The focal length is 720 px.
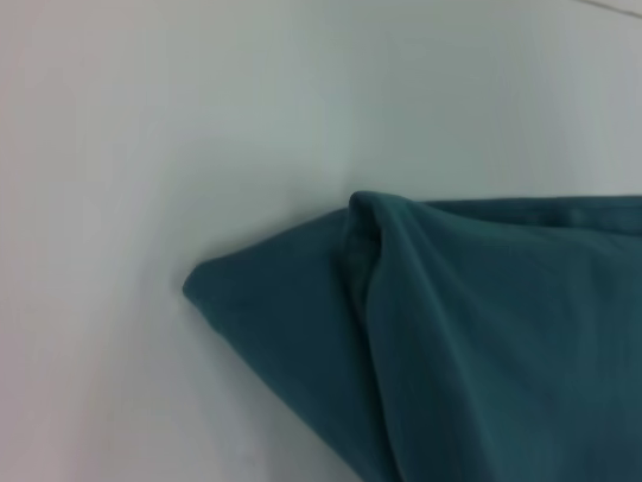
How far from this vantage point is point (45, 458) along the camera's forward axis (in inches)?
8.47

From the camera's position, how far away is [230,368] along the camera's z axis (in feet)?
0.81

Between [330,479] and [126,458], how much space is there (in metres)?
0.07

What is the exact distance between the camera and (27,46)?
0.25m

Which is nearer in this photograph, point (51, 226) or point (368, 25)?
point (51, 226)

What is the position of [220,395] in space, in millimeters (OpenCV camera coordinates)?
(-34, 52, 243)

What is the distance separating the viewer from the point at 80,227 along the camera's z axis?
24.1 cm

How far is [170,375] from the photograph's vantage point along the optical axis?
23.8cm

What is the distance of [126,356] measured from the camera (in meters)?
0.23

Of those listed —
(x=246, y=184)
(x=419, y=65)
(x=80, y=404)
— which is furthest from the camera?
(x=419, y=65)

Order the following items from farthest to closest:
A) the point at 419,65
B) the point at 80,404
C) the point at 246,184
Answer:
the point at 419,65
the point at 246,184
the point at 80,404

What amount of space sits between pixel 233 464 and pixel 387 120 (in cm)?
15.5

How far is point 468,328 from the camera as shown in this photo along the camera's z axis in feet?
0.92

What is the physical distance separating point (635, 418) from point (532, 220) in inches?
3.61

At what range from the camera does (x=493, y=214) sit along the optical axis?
31.3cm

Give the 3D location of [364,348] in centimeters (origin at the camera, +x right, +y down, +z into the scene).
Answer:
(1.6, 3.9, 26.3)

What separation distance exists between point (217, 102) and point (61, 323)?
102 millimetres

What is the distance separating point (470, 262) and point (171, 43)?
0.475 ft

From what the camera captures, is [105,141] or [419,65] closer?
[105,141]

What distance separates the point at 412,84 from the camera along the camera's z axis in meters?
0.32

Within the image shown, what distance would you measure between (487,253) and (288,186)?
8.6cm

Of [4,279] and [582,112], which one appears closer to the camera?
[4,279]

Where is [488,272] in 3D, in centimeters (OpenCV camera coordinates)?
(6.8, 1.3, 29.3)
